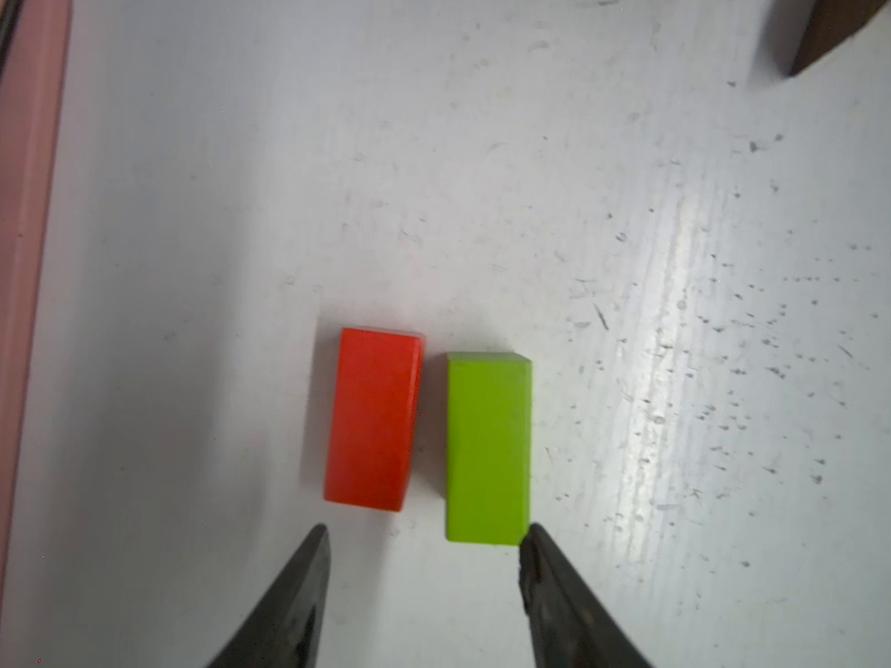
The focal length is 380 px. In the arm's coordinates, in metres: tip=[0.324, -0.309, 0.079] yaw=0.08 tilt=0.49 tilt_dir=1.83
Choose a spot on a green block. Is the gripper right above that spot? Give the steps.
Green block: pixel (489, 447)
Where the gripper would land: (439, 454)
Error right in the image ≈ 0.019 m
Error up in the image ≈ 0.012 m
Image right, in the arm's axes = (cos(yaw), sin(yaw)) = (cos(0.08), sin(0.08)) = (0.997, 0.080)
Image up, in the arm's axes = (-sin(yaw), cos(yaw)) = (-0.080, 0.997)
Move = error right × image right + error up × image up = 0.019 × (0.997, 0.080) + 0.012 × (-0.080, 0.997) = (0.018, 0.013) m
New position = tip + move = (0.324, -0.309) + (0.018, 0.013) = (0.342, -0.296) m
Length of the move = √(0.018² + 0.013²) = 0.022 m
Lined up (within 0.02 m)? 0.022 ≥ 0.02, so no
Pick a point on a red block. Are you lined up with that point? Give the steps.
Red block: pixel (371, 420)
Where the gripper would land: (439, 454)
Error right in the image ≈ -0.022 m
Error up in the image ≈ 0.020 m
Image right, in the arm's axes = (cos(yaw), sin(yaw)) = (cos(0.08), sin(0.08)) = (0.997, 0.080)
Image up, in the arm's axes = (-sin(yaw), cos(yaw)) = (-0.080, 0.997)
Move = error right × image right + error up × image up = -0.022 × (0.997, 0.080) + 0.020 × (-0.080, 0.997) = (-0.024, 0.018) m
New position = tip + move = (0.324, -0.309) + (-0.024, 0.018) = (0.300, -0.291) m
Length of the move = √((-0.024)² + 0.018²) = 0.030 m
Lined up (within 0.02 m)? 0.030 ≥ 0.02, so no
